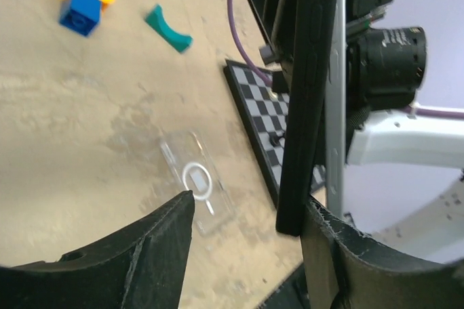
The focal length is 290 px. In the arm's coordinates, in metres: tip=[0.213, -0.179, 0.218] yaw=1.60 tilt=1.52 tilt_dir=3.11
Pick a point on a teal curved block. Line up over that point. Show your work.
Teal curved block: at (179, 40)
Where the gripper would land: (70, 269)
Offset right in the picture ≈ 0.028 m
Offset up in the picture ≈ 0.362 m
Picture right, in the arm's axes = (cos(yaw), sin(yaw)) = (cos(1.60), sin(1.60)) = (-0.029, 1.000)
Picture up, in the arm's axes = (-sin(yaw), cos(yaw)) = (-1.000, -0.029)
Move = offset right × picture right + offset up × picture up = 0.028 × (-0.029, 1.000) + 0.362 × (-1.000, -0.029) = (-0.363, 0.018) m
Target = tip + move = (0.213, -0.179) + (-0.363, 0.018) = (-0.150, -0.161) m
Distance to move = √((-0.363)² + 0.018²) = 0.363 m
Lined up to begin with (within 0.02 m)? 0.363 ≥ 0.02, so no
